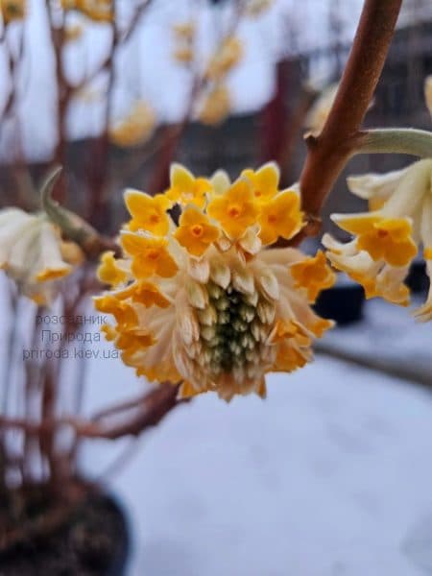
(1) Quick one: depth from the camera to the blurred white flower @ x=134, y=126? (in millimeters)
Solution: That's 548 millimeters.
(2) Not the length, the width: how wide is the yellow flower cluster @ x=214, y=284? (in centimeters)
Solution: Somewhere near 4.7 centimeters.
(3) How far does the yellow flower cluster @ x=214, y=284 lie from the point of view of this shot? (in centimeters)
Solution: Looks like 18.3 centimeters.
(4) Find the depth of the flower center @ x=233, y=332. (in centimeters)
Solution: It's about 18.4 centimeters away.
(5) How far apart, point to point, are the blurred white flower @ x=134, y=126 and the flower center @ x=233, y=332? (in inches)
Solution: Best guess: 15.2 inches.
